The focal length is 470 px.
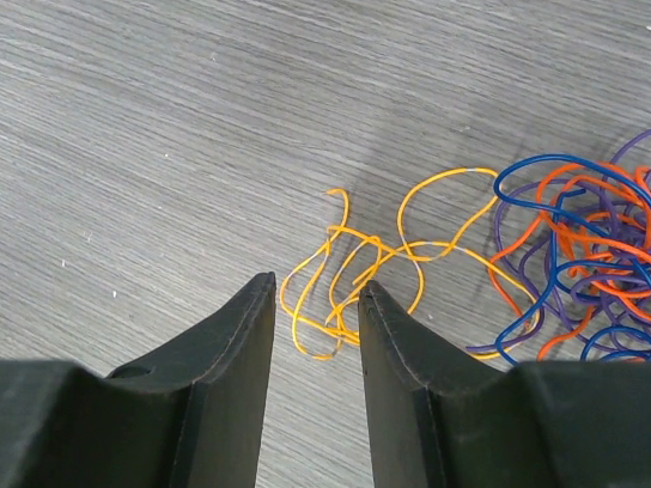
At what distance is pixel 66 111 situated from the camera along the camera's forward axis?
0.237 metres

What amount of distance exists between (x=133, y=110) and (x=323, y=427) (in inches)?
7.06

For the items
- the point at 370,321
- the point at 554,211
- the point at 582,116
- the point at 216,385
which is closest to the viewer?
the point at 216,385

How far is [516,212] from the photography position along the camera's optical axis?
0.192 m

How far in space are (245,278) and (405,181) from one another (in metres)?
0.087

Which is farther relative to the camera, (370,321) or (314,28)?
(314,28)

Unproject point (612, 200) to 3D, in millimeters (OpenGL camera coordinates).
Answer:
(112, 17, -181)

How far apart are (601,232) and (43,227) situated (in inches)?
10.23

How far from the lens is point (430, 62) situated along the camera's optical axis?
0.193 metres

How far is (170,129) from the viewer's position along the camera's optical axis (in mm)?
224

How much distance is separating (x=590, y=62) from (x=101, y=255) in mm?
241

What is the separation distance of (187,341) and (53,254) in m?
0.198

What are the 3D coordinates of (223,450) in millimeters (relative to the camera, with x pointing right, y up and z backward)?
(-16, -33, -76)

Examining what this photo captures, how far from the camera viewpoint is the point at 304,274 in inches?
8.55

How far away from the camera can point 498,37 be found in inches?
7.31

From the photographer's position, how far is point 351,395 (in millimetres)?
219

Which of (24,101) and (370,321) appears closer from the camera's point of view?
(370,321)

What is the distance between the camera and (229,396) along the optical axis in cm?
7.9

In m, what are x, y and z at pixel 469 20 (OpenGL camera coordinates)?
(0.059, 0.091, -0.187)

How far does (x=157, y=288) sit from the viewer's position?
23.7 centimetres

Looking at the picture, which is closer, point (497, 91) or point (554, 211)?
point (554, 211)

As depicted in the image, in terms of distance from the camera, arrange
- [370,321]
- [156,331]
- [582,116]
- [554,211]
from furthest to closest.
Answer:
[156,331], [582,116], [554,211], [370,321]
